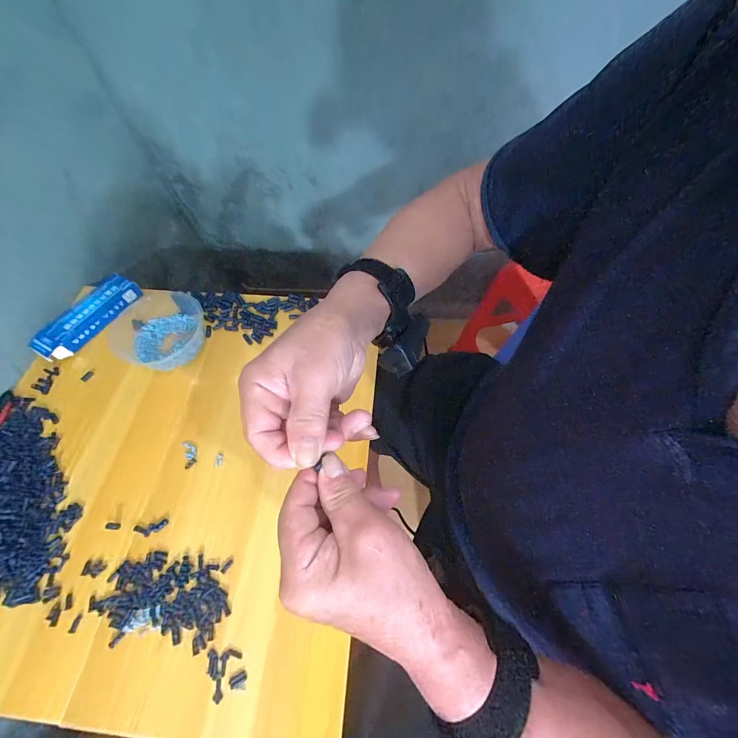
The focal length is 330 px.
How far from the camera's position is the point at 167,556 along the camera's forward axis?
41.9 centimetres

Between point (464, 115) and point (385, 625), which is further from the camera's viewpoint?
point (464, 115)

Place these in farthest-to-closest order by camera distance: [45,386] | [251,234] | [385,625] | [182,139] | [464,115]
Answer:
1. [251,234]
2. [182,139]
3. [464,115]
4. [45,386]
5. [385,625]

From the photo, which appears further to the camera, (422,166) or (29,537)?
(422,166)

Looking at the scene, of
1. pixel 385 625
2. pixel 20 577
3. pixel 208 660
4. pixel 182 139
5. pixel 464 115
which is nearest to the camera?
pixel 385 625

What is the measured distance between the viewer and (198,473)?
46.9 cm

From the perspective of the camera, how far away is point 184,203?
0.85m

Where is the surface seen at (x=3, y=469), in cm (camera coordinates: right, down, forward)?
(-50.5, 13.8, 45.6)

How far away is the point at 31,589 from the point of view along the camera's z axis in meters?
0.40

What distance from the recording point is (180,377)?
0.53m

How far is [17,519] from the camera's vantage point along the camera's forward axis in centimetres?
43.3

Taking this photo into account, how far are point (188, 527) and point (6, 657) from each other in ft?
0.71

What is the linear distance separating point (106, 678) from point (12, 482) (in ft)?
0.93

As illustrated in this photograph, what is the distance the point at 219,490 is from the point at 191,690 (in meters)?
0.21

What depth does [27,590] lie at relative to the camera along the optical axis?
40.2 centimetres

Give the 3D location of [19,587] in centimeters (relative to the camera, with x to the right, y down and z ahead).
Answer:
(-42.7, 26.7, 40.3)

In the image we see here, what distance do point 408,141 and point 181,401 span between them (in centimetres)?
64.1

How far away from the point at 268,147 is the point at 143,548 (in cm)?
73.2

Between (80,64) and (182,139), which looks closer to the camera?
(80,64)

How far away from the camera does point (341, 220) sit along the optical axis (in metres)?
0.86

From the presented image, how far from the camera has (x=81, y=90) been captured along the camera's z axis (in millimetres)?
600

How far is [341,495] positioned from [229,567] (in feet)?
1.03

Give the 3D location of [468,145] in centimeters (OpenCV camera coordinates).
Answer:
(21.9, -49.1, 72.3)
